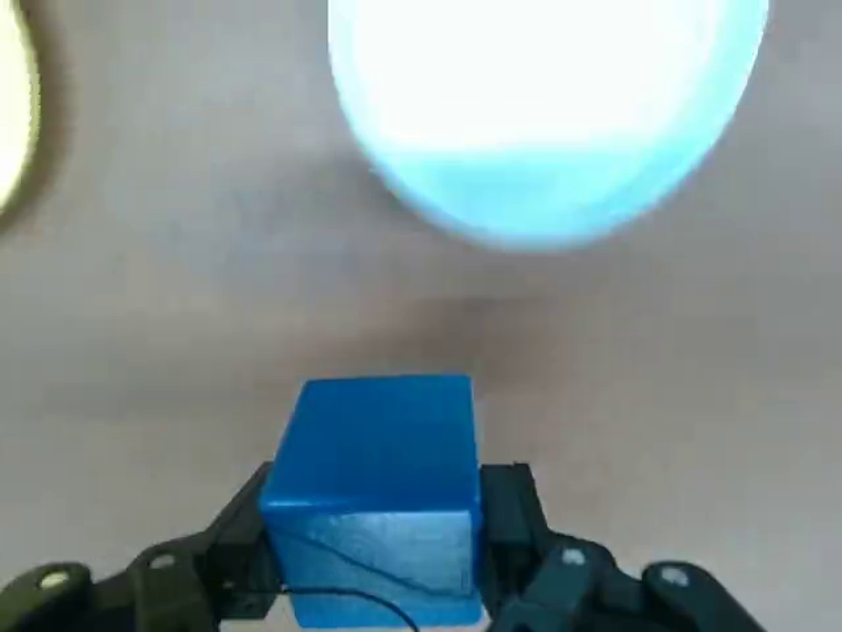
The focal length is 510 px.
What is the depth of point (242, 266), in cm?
27.1
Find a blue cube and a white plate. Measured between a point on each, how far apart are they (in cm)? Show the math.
Blue cube: at (370, 499), depth ≈ 11.0 cm
White plate: at (530, 124), depth ≈ 24.7 cm
Offset in the image plane ≈ 14.9 cm
Depth offset = 24.7 − 11.0 = 13.7 cm
Distance = √(offset in the image plane² + depth offset²) = √(14.9² + 13.7²) = 20.2 cm
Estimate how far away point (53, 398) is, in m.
0.293
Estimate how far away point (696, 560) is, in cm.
35.1
